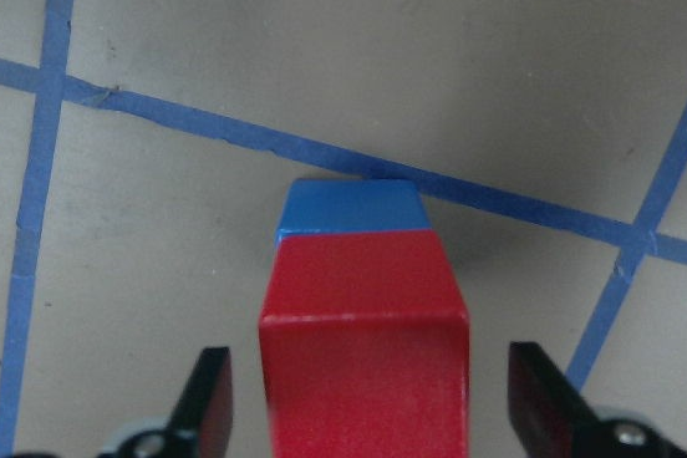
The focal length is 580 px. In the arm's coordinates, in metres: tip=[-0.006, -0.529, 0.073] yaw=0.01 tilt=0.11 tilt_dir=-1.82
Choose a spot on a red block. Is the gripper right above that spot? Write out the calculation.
Red block: pixel (365, 320)
Going straight down, the gripper lands at: (367, 367)
Gap right in the picture ≈ -0.001 m
Gap up in the picture ≈ 0.025 m
Picture right, in the arm's axes = (cos(yaw), sin(yaw)) = (cos(0.01), sin(0.01)) = (1.000, 0.010)
Picture up, in the arm's axes = (-sin(yaw), cos(yaw)) = (-0.010, 1.000)
Move = gap right · picture right + gap up · picture up = -0.001 · (1.000, 0.010) + 0.025 · (-0.010, 1.000) = (-0.001, 0.025) m
New position = tip + move = (-0.006, -0.529) + (-0.001, 0.025) = (-0.007, -0.504) m
Length of the move = √((-0.001)² + 0.025²) = 0.025 m
Lined up (within 0.02 m)? 0.025 ≥ 0.02, so no
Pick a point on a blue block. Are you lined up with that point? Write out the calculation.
Blue block: pixel (320, 205)
Going straight down, the gripper lands at: (367, 367)
Gap right in the picture ≈ -0.014 m
Gap up in the picture ≈ 0.032 m
Picture right, in the arm's axes = (cos(yaw), sin(yaw)) = (cos(0.01), sin(0.01)) = (1.000, 0.010)
Picture up, in the arm's axes = (-sin(yaw), cos(yaw)) = (-0.010, 1.000)
Move = gap right · picture right + gap up · picture up = -0.014 · (1.000, 0.010) + 0.032 · (-0.010, 1.000) = (-0.014, 0.032) m
New position = tip + move = (-0.006, -0.529) + (-0.014, 0.032) = (-0.020, -0.497) m
Length of the move = √((-0.014)² + 0.032²) = 0.035 m
Lined up (within 0.02 m)? 0.035 ≥ 0.02, so no
